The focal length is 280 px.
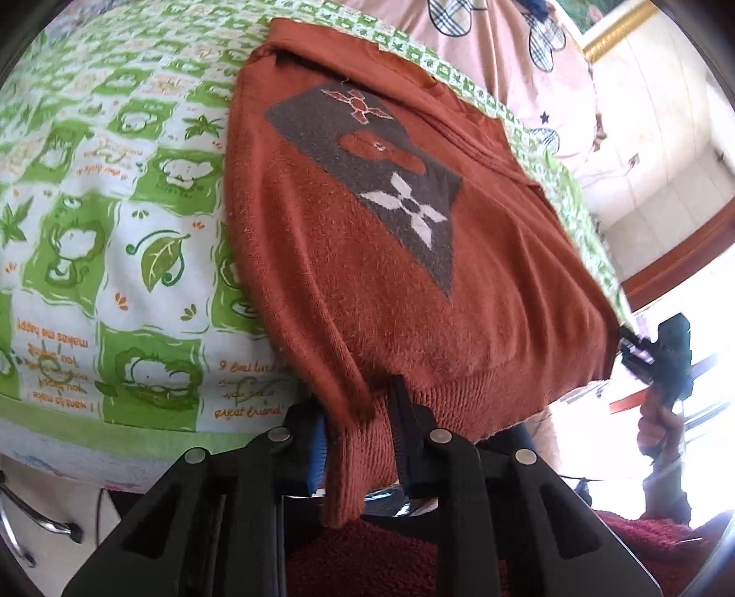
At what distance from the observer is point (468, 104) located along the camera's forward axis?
43.8 centimetres

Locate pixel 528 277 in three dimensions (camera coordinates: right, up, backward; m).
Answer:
(0.142, 0.027, -0.210)

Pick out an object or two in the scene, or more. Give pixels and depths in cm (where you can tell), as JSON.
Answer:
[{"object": "green-and-white patterned bed cover", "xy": [115, 206]}, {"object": "dark red rug", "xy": [377, 560]}, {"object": "small rust-orange knit sweater", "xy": [377, 256], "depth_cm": 13.0}]

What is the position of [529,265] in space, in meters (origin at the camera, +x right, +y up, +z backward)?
(0.147, 0.038, -0.214)

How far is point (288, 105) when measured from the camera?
0.499 ft

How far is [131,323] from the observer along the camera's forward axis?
0.236 ft

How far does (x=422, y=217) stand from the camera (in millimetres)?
166

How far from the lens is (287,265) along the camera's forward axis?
4.13 inches

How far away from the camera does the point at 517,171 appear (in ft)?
1.310

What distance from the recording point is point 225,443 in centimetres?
9.0

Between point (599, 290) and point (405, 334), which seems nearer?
point (405, 334)

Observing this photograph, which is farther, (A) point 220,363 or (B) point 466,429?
(B) point 466,429

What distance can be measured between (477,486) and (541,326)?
189 mm

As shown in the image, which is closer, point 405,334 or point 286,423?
point 286,423

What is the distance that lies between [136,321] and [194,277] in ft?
0.089

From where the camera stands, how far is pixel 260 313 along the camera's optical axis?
96 mm

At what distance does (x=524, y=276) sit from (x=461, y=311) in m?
0.106

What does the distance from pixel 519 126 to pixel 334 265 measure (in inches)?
32.29
